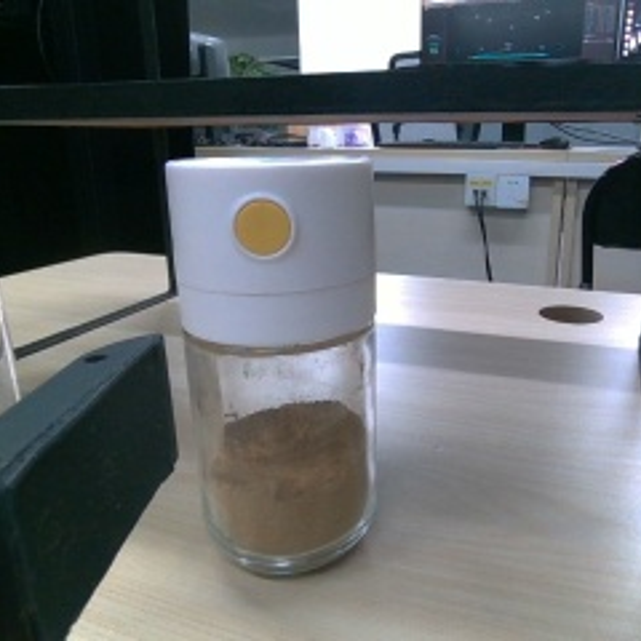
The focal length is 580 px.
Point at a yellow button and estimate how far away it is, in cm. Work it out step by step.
Position in the image: (263, 228)
Endpoints: (236, 228), (292, 228)
Size in the image = 292 - 236 = 56 px
Real size: about 1.7 cm
Depth = focal length * real size / size in the image = 580 * 1.7 / 56 = 17.6 cm
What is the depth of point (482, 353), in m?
0.474
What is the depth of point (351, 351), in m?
0.211
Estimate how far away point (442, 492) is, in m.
0.289
